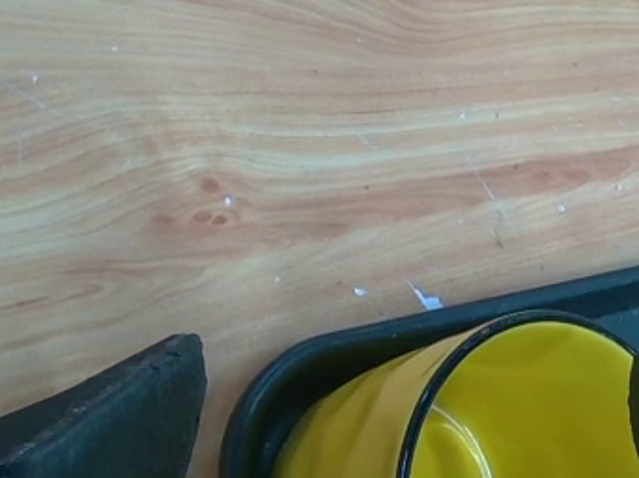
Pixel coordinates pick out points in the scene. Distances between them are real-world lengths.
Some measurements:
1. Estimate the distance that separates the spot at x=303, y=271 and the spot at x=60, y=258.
The spot at x=303, y=271 and the spot at x=60, y=258 are 70 millimetres apart.
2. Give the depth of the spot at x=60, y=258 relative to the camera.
From the viewpoint of this photo, the spot at x=60, y=258 is 207 millimetres away.
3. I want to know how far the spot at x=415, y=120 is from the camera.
In this image, the depth of the spot at x=415, y=120 is roughly 273 millimetres.
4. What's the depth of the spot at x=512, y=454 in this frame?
The spot at x=512, y=454 lies at roughly 217 millimetres from the camera.
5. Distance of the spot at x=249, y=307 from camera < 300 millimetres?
yes
